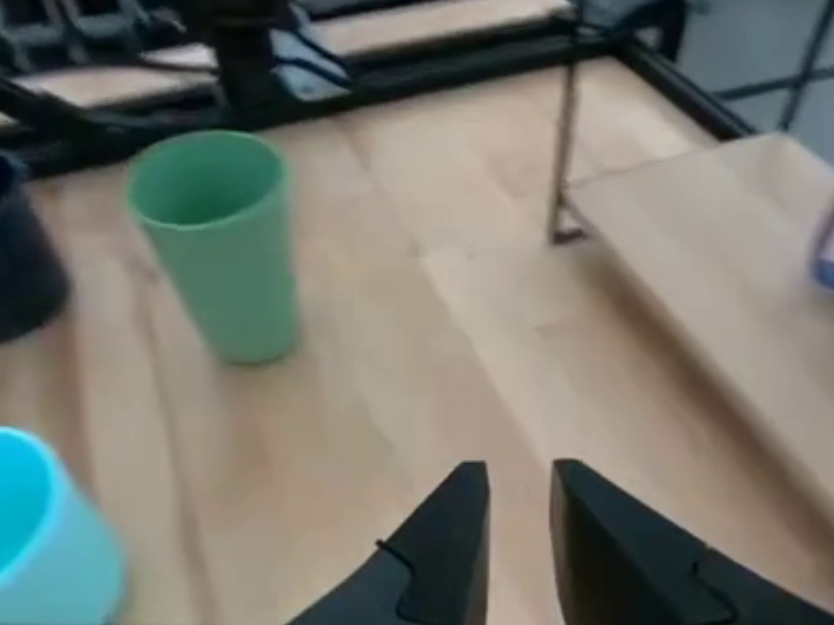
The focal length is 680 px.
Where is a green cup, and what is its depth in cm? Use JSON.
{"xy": [210, 176], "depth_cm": 39.0}
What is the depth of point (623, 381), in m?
0.426
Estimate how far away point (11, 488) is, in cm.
31.6
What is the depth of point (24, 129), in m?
0.559
